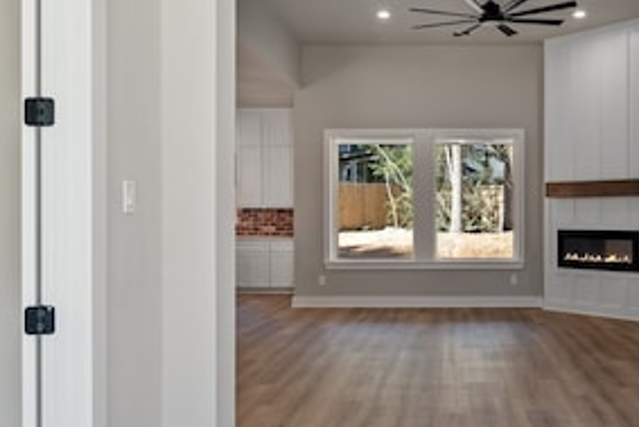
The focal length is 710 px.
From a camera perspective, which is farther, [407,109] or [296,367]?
[407,109]

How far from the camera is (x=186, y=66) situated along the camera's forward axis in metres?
2.74

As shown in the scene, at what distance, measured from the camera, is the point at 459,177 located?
8.68 meters

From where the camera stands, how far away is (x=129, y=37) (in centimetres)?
250

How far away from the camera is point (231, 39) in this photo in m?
2.88

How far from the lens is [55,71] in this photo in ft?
7.31

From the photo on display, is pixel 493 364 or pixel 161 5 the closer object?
pixel 161 5

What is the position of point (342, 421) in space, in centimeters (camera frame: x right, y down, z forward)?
(15, 120, 413)

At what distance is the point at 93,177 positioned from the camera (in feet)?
7.29

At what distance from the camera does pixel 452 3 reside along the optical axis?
267 inches

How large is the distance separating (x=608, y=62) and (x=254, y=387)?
5150 mm

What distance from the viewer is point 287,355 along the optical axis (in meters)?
6.14

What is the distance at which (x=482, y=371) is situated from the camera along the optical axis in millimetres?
5218

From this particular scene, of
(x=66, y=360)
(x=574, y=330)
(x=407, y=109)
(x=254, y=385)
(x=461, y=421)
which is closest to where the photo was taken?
(x=66, y=360)

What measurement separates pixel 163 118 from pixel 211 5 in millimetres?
443

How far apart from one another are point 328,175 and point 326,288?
55.6 inches

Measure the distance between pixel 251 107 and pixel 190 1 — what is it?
26.5 feet

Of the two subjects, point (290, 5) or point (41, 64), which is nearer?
point (41, 64)

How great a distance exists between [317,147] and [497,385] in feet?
15.8

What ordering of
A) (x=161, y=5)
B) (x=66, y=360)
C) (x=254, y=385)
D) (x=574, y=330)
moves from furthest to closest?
(x=574, y=330)
(x=254, y=385)
(x=161, y=5)
(x=66, y=360)

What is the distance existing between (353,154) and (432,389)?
469cm

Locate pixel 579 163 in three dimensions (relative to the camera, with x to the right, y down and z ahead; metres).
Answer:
(2.97, -0.57, 7.79)

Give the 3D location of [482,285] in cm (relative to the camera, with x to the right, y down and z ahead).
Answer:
(202, 90, 859)
